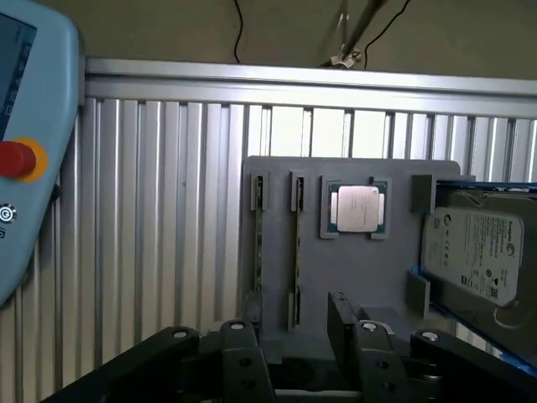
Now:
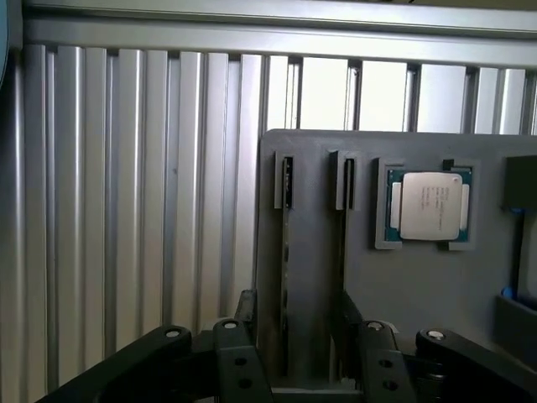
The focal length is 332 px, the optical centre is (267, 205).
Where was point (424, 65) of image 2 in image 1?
[356, 111]
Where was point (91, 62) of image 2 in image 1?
[126, 110]
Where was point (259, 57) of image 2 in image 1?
[242, 106]
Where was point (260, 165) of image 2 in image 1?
[243, 180]
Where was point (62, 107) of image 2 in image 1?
[106, 141]
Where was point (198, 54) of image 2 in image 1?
[200, 104]
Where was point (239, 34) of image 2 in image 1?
[228, 90]
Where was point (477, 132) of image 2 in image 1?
[394, 156]
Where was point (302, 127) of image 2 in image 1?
[272, 153]
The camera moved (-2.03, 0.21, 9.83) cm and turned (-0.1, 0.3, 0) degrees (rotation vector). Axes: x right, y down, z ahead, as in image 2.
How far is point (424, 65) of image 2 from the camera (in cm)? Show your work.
In image 1: (356, 111)
Lens distortion: small
With the camera's turn undone = (356, 111) rotated by (0.1, -0.3, 0) degrees = (354, 111)
Disparity in x = 354 - 424 = -70 px
Pixels from centre = 354 - 267 = 87 px
Depth = (focal length * move right - pixels from centre * move ahead) / disparity = (332 * (-2.03) - 87 * 9.83) / (-70) = (-673.96 - 855.21) / (-70) = -1529.17 / (-70) = 21.8 cm
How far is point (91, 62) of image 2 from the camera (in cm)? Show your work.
In image 1: (126, 110)
Lens distortion: small
With the camera's turn undone = (126, 110) rotated by (0.1, -0.3, 0) degrees = (124, 109)
Disparity in y = 109 - 62 = 47 px
Pixels from centre = 109 - 205 = -96 px
Depth = (focal length * move down - pixels from centre * move ahead) / disparity = (332 * 0.21 - (-96) * 9.83) / 47 = (69.72 - (-943.68)) / 47 = 1013.4 / 47 = 21.6 cm
